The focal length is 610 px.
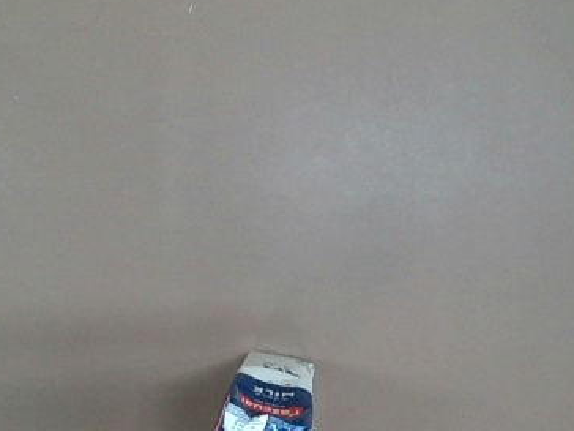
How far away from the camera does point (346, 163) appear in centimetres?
65.3

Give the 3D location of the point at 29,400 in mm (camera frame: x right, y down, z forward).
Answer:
(-282, 202, 650)

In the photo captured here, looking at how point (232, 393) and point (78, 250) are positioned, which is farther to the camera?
point (78, 250)

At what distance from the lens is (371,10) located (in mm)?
655

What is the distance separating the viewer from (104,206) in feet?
2.142

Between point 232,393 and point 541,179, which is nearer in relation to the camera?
point 232,393

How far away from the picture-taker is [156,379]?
650 mm

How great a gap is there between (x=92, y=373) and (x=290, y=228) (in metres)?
0.267

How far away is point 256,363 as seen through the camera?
0.600 m

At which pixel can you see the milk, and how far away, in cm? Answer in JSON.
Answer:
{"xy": [265, 427], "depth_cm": 45.5}

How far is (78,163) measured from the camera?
2.144ft

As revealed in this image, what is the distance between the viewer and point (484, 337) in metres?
0.651

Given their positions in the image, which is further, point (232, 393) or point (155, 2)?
point (155, 2)

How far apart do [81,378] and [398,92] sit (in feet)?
1.500

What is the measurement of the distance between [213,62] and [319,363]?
13.33 inches

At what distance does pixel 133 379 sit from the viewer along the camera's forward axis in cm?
65.0

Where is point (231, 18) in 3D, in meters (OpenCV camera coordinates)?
(-0.058, -0.204, 0.655)

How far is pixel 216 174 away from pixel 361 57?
19.5cm
